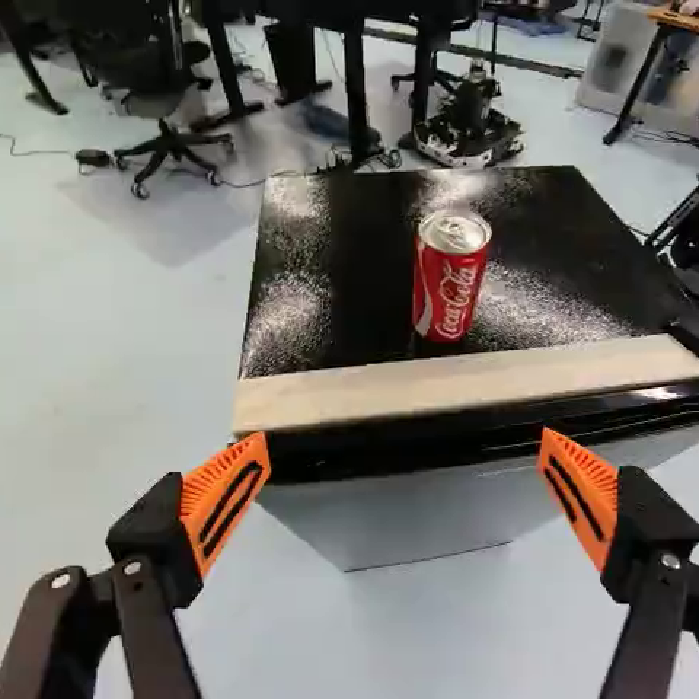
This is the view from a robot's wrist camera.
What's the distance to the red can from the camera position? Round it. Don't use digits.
Ten inches
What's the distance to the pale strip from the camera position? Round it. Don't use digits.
Twelve inches
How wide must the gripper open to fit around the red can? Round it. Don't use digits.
Two inches
